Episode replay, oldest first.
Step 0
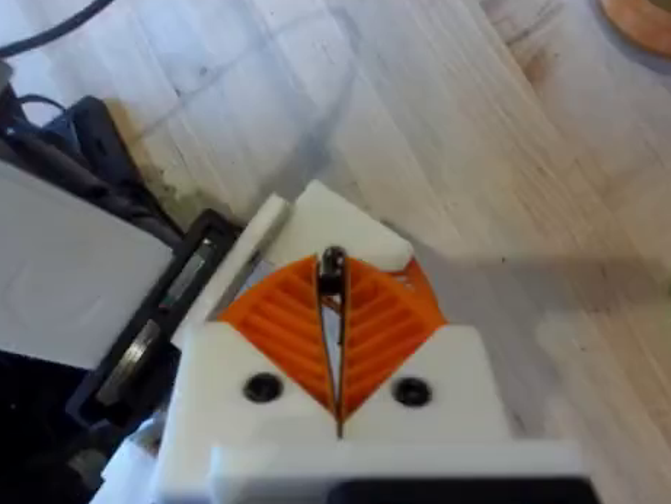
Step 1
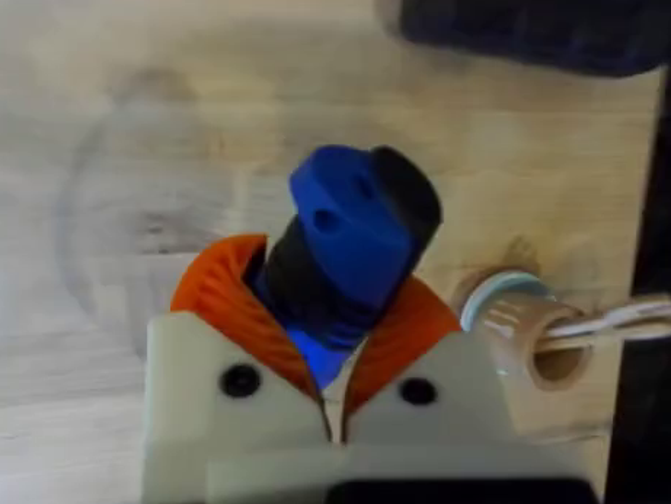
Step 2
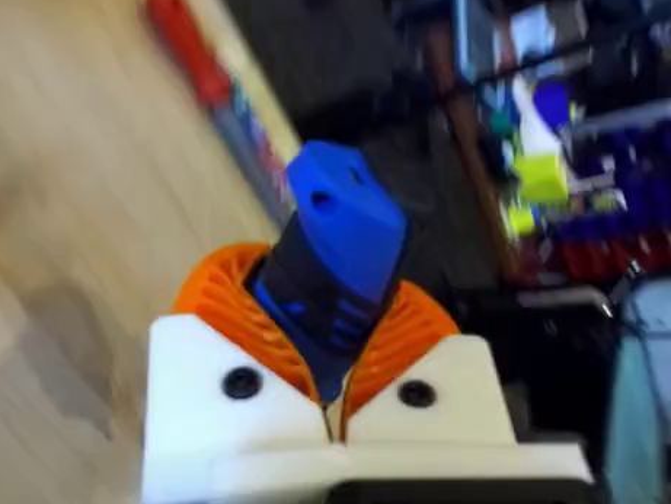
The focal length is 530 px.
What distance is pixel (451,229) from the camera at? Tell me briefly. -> Estimated at 119.7 inches.
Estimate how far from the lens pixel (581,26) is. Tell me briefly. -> Somewhere near 69.7 inches.
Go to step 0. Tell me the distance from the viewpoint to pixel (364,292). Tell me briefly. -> About 6.9 inches.
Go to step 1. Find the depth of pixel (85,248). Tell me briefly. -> 12.8 inches.
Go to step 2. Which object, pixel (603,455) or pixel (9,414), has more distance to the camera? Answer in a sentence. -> That's pixel (603,455).
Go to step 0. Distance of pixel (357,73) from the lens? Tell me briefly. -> Roughly 15.5 inches.
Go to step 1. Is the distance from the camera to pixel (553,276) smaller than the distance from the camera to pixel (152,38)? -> no
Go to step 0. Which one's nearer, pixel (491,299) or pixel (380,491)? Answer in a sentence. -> Pretty sure it's pixel (380,491).
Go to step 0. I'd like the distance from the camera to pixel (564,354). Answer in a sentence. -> That's 14.2 inches.
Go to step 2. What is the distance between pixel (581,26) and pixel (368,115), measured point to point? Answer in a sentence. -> That's roughly 34.4 inches.
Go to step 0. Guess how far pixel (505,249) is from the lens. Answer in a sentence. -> I'd say 14.5 inches.
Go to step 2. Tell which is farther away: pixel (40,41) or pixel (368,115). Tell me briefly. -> pixel (368,115)
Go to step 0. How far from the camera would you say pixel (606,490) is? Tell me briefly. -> 13.9 inches or so.
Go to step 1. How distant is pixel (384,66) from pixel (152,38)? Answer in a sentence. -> It comes to 5.7 inches.
